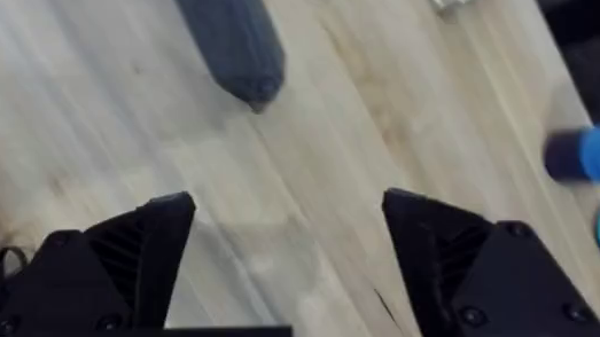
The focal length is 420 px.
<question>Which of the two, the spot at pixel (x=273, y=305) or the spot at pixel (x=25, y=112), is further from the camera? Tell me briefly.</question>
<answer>The spot at pixel (x=273, y=305).</answer>
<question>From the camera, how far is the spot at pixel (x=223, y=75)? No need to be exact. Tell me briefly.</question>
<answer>Looks like 428 millimeters.</answer>
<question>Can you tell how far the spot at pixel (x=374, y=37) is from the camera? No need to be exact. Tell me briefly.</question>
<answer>Roughly 518 millimeters.</answer>
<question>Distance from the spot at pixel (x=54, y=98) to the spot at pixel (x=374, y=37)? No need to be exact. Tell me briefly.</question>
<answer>I get 362 millimeters.</answer>
